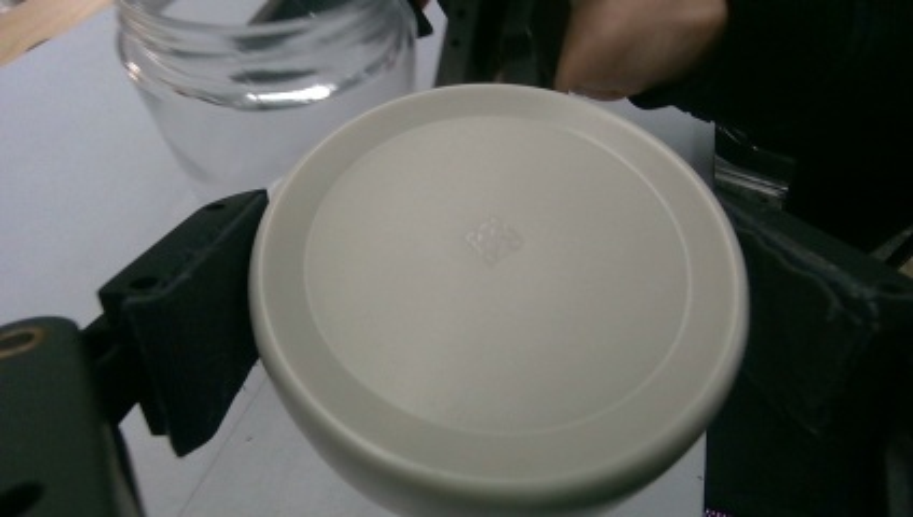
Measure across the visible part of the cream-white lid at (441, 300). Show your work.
True size ≈ 8.1 cm
Edges: (250, 300), (746, 300)
Size in pixels = 746 − 250 = 496 px
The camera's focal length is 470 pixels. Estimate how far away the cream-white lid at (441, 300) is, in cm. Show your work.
Distance from the camera = focal length × true size ÷ size in pixels = 470 × 8.1 ÷ 496 = 7.7 cm
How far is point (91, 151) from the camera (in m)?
0.294
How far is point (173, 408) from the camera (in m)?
0.072
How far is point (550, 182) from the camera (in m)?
0.092
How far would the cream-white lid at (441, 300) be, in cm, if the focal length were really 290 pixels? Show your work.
Distance from the camera = focal length × true size ÷ size in pixels = 290 × 8.1 ÷ 496 = 4.7 cm
